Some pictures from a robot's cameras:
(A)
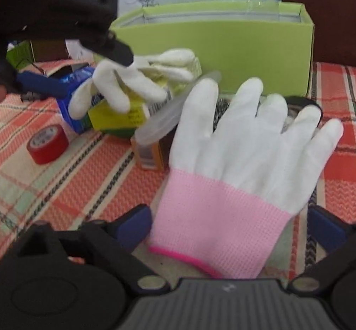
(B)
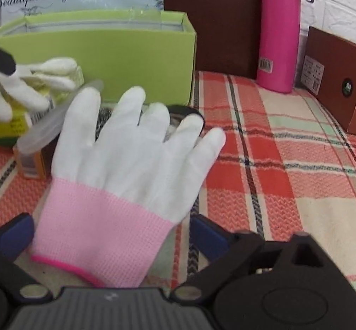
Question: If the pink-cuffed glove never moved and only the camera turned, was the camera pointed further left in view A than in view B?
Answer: yes

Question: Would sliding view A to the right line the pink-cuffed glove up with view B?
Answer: no

